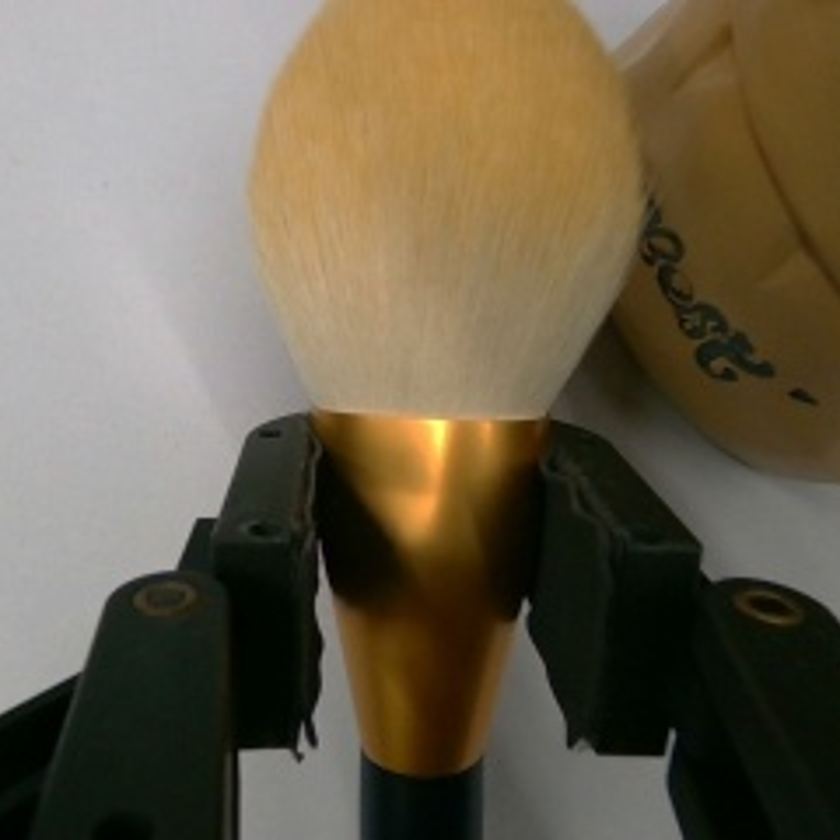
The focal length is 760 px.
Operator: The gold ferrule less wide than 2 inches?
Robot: yes
